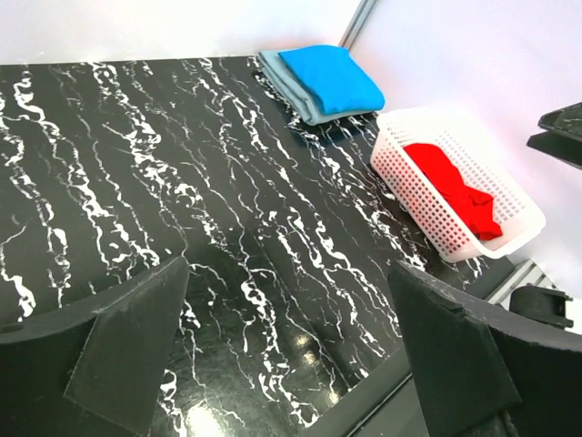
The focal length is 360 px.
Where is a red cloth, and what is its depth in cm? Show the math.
Pixel: (469, 202)
Endpoints: (423, 144), (499, 235)
Apparent span = √((499 − 423)² + (235 − 144)²) = 119 px
True span ≈ 25.5 cm
Distance from the camera = focal length × true span / apparent span = 360 × 25.5 / 119 = 77.1 cm
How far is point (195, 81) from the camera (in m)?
0.719
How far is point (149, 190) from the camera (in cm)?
53.7
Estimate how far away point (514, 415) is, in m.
0.068
